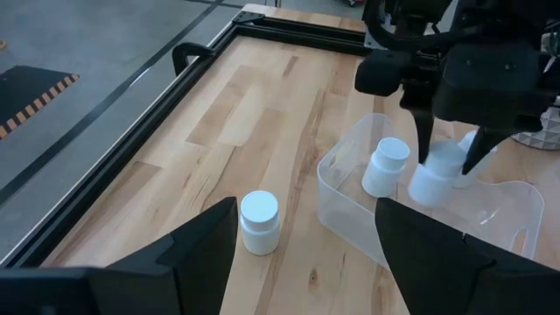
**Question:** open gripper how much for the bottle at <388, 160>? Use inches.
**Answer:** 1.5 in

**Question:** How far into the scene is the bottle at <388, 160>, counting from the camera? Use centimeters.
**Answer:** 32.5 cm

